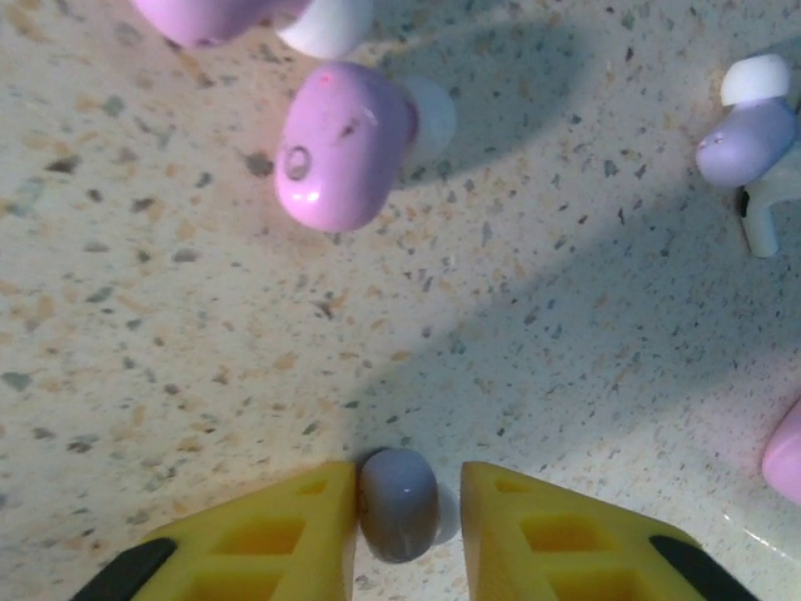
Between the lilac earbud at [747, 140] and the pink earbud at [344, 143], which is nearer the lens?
pink earbud
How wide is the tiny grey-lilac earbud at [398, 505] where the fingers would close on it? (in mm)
15
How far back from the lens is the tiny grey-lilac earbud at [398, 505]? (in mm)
83
